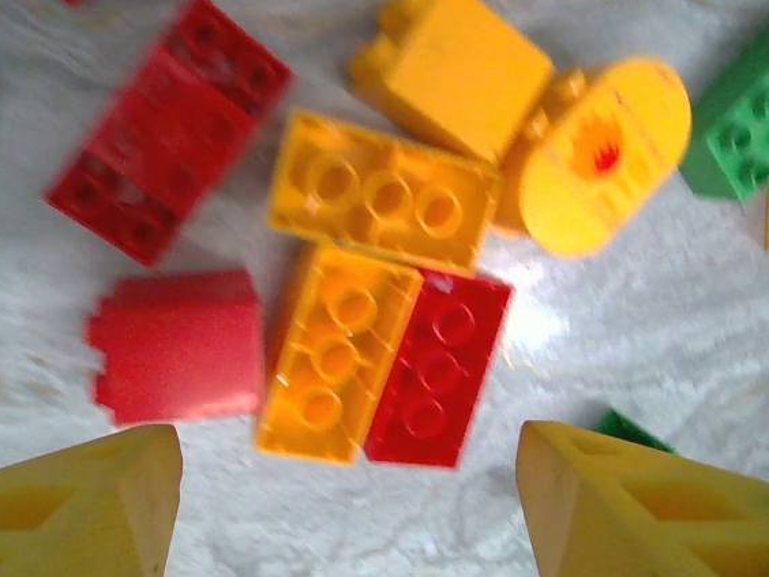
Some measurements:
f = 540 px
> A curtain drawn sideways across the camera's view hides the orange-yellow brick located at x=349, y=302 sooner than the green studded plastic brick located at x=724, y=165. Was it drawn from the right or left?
left
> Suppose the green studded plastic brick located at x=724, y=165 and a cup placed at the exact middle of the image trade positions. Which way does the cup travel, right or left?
right
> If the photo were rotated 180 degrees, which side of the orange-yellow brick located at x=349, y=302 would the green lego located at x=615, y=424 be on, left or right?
left
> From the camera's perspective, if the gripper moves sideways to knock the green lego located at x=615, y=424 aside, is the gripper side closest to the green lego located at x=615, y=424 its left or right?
right
